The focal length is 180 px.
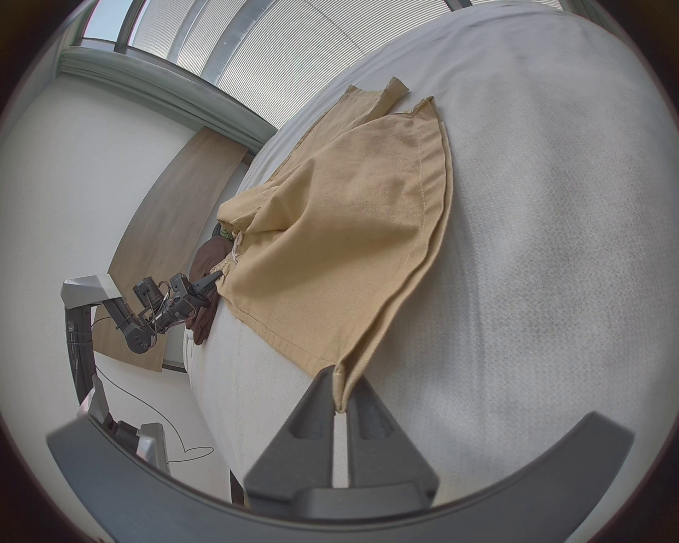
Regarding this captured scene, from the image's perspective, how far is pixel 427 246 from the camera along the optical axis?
87mm

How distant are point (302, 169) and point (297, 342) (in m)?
0.154

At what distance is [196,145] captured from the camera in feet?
2.834

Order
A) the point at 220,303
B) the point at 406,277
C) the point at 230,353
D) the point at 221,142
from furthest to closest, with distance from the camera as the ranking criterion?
the point at 221,142, the point at 220,303, the point at 230,353, the point at 406,277

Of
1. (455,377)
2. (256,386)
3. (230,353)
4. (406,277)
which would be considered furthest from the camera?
(230,353)

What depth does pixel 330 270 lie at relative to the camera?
0.136 meters

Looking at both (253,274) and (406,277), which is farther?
(253,274)

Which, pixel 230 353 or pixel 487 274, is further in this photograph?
pixel 230 353

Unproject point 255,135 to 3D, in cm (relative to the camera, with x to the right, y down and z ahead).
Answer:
(-58.3, -95.0, 102.6)

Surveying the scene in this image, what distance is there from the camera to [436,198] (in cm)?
9.2

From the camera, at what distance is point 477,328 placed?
0.216ft

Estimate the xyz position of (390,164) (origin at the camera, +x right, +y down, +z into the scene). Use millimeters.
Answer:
(37, -77, 118)

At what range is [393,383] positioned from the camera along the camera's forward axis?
83mm

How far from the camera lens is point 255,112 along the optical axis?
93.9 cm

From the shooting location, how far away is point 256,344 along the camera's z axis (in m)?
0.195

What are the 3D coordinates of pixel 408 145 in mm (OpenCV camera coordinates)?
(52, -95, 117)

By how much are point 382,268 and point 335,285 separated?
0.123 ft

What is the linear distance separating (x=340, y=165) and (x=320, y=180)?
0.070 feet

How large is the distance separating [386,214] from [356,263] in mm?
37

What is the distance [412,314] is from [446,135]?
0.128 metres

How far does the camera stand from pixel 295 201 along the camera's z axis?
0.170 m

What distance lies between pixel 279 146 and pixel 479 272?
717 millimetres

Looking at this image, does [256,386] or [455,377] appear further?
[256,386]
